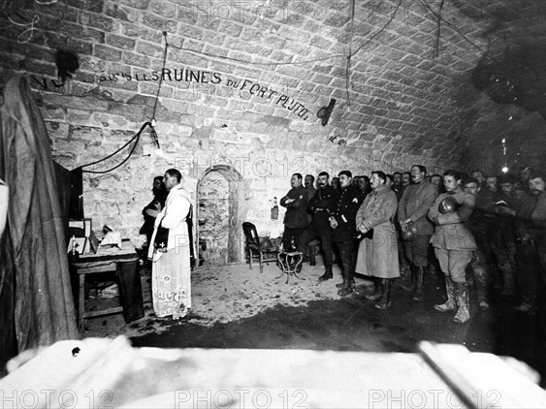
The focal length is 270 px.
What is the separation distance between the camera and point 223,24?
410 cm

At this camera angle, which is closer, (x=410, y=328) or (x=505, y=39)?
(x=410, y=328)

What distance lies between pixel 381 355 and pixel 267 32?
15.8ft

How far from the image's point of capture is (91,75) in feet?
14.4

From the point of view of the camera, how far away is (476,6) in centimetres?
440

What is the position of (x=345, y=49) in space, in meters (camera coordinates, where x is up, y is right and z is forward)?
(2.83, 1.33, 4.90)

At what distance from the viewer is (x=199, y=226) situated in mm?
6449

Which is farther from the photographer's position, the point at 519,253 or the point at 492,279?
the point at 492,279

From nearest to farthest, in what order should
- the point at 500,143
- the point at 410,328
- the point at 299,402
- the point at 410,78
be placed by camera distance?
the point at 299,402 < the point at 410,328 < the point at 410,78 < the point at 500,143

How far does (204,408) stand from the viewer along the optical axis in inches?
77.5

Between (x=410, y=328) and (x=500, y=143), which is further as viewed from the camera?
(x=500, y=143)

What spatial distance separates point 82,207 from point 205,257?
2.72 meters

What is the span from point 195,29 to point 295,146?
3.48 m

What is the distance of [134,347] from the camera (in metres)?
2.77

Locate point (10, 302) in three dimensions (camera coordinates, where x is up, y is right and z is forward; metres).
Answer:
(-0.80, -2.14, 2.15)

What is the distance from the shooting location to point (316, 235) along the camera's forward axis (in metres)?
5.74

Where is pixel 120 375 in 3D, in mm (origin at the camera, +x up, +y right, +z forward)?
(-1470, -1310, 2280)

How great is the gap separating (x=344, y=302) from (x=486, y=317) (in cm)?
182

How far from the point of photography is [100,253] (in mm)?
3362

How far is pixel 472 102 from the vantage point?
709cm

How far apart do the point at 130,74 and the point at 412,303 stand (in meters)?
5.91

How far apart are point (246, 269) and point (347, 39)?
4.94m

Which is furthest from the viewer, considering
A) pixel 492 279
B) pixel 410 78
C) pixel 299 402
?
pixel 410 78
